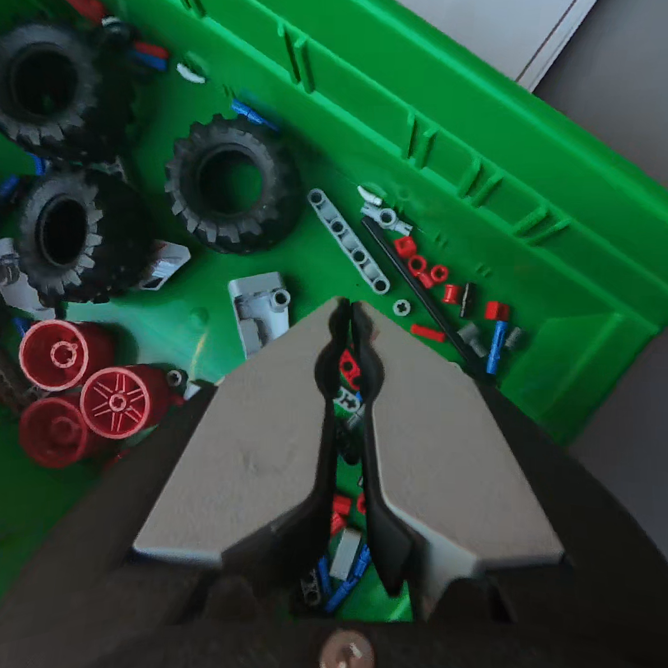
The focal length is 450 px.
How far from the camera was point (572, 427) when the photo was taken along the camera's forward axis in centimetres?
15.2

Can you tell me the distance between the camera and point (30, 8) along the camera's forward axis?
0.208 meters

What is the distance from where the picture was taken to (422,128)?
0.135 meters

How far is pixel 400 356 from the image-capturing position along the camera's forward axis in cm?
10.5

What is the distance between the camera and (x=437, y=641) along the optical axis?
5.0cm

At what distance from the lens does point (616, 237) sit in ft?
0.392

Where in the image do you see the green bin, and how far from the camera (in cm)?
(338, 51), 13.1 cm

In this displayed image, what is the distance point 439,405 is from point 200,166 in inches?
6.03

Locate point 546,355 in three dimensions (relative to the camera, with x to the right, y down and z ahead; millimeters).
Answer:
(87, 9, 180)

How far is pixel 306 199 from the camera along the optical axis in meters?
0.208

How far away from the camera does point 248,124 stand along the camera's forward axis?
0.187 m

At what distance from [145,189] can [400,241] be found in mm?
120

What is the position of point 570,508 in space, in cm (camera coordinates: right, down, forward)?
(3.7, 2.7, 6.8)
